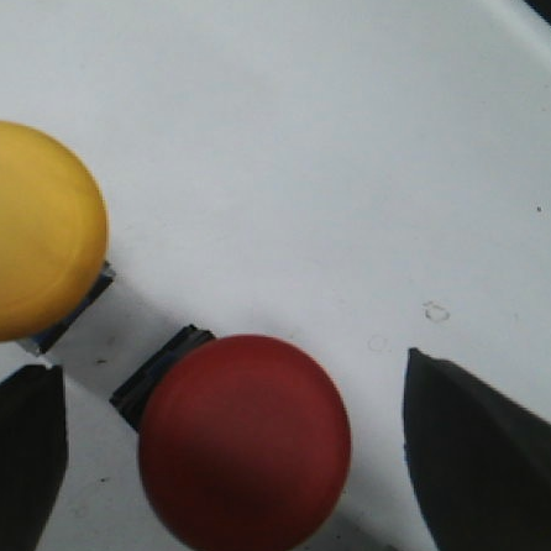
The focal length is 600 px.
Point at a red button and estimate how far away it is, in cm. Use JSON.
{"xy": [246, 452], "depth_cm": 10.6}
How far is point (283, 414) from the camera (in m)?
0.108
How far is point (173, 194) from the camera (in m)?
0.188
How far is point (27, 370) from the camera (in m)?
0.110
